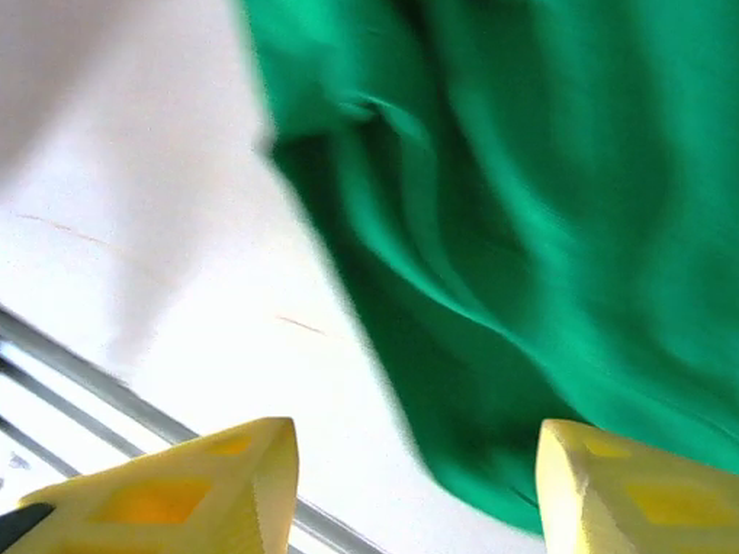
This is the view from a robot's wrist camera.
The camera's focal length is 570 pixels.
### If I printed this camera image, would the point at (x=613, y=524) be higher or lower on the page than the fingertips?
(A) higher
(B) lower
(B)

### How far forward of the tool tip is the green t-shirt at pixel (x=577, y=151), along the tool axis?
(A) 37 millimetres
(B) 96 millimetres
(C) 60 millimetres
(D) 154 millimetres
(C)

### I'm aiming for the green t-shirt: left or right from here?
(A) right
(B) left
(A)

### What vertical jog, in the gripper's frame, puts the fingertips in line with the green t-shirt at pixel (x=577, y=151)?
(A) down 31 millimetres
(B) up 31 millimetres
(B)

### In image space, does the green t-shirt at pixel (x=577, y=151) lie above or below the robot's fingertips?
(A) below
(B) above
(B)

